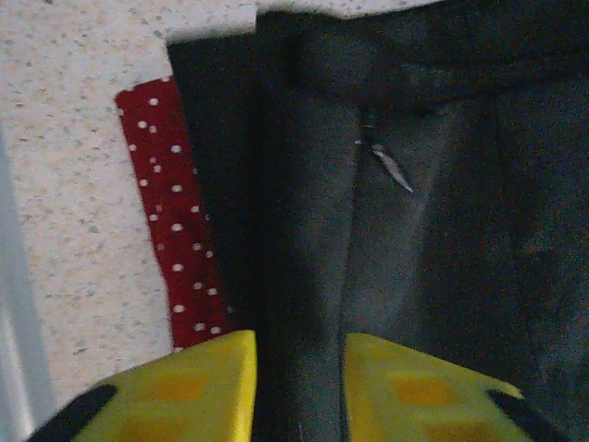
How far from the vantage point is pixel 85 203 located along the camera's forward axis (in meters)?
0.190

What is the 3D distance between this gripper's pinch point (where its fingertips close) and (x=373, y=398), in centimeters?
3.5

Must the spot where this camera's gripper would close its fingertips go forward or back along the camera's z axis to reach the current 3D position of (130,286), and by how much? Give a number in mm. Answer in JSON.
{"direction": "forward", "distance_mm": 102}

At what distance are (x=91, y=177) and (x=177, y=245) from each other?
0.067m

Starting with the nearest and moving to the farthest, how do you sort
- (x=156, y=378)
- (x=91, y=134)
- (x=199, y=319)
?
1. (x=156, y=378)
2. (x=199, y=319)
3. (x=91, y=134)

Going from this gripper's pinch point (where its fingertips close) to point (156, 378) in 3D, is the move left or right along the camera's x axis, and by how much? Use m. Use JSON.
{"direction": "left", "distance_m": 0.028}

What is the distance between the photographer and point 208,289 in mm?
166

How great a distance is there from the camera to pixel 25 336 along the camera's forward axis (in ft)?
0.661

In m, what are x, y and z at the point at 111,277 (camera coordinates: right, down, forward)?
(-0.100, 0.031, 0.194)

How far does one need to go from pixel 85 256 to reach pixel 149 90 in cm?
9.6

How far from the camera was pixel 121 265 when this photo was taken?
19.3 centimetres

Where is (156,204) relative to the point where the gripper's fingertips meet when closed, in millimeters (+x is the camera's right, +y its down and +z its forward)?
(-66, -42, 76)

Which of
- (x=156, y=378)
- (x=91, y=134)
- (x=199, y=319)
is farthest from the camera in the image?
(x=91, y=134)

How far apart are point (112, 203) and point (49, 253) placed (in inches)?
1.81

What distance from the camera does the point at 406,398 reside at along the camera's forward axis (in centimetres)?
6.7

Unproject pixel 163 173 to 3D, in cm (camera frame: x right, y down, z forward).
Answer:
(-6.2, -2.2, 16.8)

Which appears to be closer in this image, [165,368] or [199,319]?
[165,368]

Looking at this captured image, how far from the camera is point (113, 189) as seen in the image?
0.189 m

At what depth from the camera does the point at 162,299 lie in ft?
0.641

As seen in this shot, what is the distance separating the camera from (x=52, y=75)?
184mm

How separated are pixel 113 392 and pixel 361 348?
4.9cm

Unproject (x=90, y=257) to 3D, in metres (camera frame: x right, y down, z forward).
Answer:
(-0.111, 0.020, 0.193)

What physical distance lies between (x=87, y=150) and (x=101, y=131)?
13mm

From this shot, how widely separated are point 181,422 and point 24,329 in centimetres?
20.0

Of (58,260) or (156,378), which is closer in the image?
(156,378)

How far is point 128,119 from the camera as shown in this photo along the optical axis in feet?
0.548

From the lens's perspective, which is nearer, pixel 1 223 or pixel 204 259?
pixel 204 259
